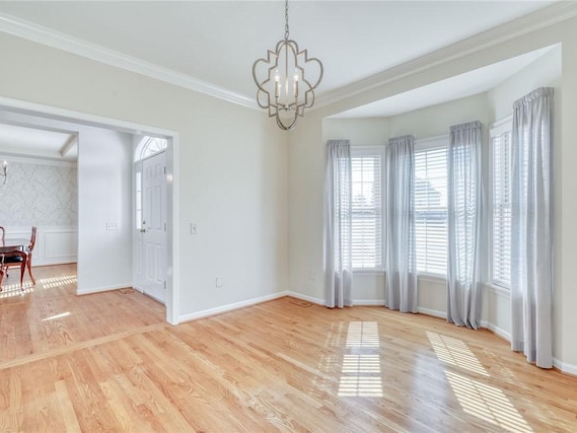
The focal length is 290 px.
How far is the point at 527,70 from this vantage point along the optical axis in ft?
9.21

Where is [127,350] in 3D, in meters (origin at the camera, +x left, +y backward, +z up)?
(1.56, -2.76, -1.29)

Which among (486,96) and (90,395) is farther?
(486,96)

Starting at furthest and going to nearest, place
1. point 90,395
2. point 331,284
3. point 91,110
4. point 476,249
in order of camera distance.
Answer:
point 331,284
point 476,249
point 91,110
point 90,395

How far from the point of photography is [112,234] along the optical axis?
5031mm

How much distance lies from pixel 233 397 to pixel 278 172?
3209 mm

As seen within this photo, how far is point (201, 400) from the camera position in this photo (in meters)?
2.04

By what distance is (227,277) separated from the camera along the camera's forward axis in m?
3.96

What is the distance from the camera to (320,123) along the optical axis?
4.23 metres

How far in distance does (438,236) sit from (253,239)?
250 centimetres

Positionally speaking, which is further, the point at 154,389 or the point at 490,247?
the point at 490,247

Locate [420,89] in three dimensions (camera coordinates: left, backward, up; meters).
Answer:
(-1.47, -3.27, 1.41)

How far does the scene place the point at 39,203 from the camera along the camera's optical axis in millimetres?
7420

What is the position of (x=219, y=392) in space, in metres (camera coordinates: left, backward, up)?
(0.51, -2.12, -1.30)

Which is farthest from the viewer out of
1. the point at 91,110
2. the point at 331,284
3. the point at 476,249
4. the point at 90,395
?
the point at 331,284

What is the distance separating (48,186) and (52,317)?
18.5 feet

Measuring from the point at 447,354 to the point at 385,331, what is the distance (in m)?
0.67

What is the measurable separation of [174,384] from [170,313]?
1342 millimetres

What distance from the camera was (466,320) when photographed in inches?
135

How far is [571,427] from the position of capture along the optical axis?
1.80m

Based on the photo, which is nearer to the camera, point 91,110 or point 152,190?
point 91,110

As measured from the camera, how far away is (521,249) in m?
2.81

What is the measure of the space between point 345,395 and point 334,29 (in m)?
3.01
